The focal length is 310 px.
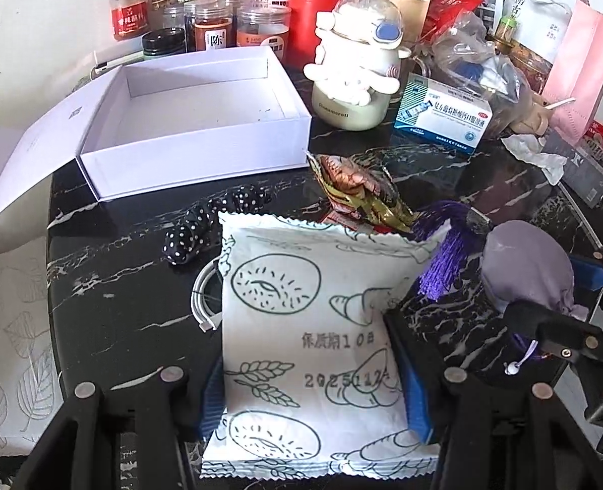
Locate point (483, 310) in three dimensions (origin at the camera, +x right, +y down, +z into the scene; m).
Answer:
(0.159, 0.060, 0.235)

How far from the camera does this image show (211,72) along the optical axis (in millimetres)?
400

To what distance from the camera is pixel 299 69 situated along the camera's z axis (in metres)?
0.46

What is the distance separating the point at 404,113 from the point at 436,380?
37.0 cm

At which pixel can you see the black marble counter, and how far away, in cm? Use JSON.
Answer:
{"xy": [117, 288], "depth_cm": 22.0}

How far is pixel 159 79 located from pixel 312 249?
0.43m

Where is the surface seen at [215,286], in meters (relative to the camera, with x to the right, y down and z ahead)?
(-0.066, 0.032, 0.231)

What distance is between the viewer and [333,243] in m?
0.10

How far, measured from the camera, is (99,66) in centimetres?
40.7

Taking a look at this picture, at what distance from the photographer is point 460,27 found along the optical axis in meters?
0.36

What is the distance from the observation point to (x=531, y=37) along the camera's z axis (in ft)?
1.51

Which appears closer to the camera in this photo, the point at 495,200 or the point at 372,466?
the point at 372,466

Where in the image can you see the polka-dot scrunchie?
(213, 222)

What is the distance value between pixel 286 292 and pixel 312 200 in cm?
20.8

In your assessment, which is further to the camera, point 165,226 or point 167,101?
point 167,101

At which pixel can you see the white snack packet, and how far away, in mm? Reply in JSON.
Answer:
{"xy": [314, 333], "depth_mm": 89}

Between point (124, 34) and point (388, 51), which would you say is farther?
point (124, 34)

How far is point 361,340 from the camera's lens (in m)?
0.09

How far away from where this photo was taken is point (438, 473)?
0.05m

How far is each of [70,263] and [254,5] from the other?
45.5cm
